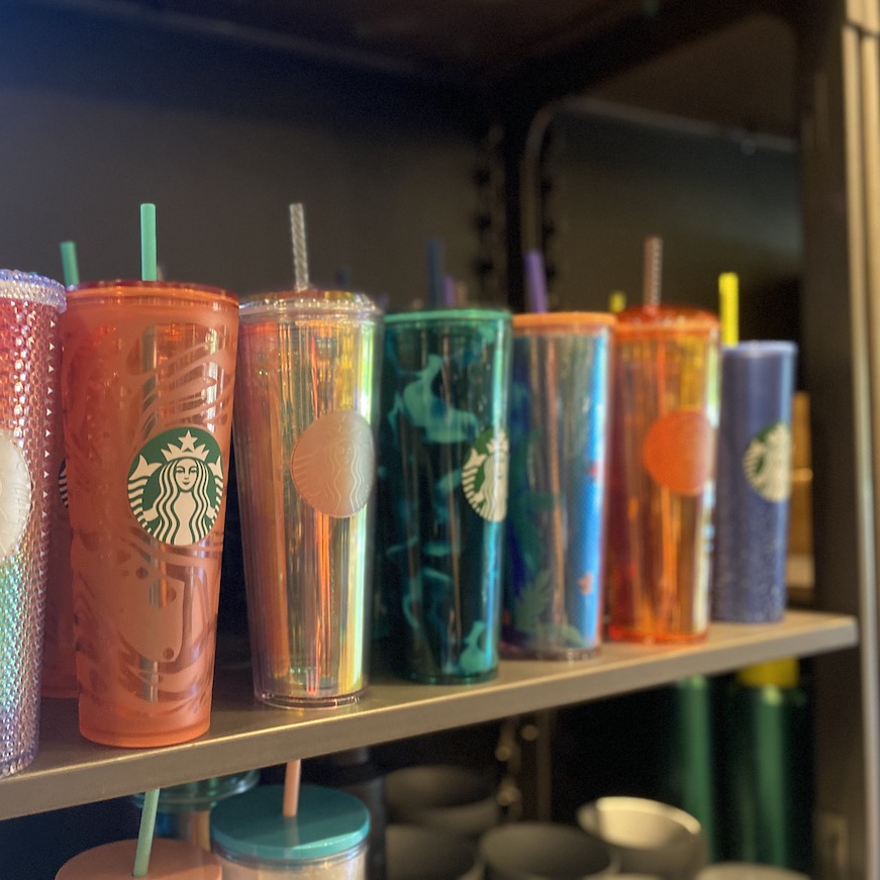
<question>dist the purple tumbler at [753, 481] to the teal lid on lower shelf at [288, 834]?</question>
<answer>About 41.7 cm.</answer>
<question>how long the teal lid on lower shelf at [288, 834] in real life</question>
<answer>About 8.4 cm.</answer>
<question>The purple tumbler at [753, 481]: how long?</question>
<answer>About 19.0 cm.</answer>
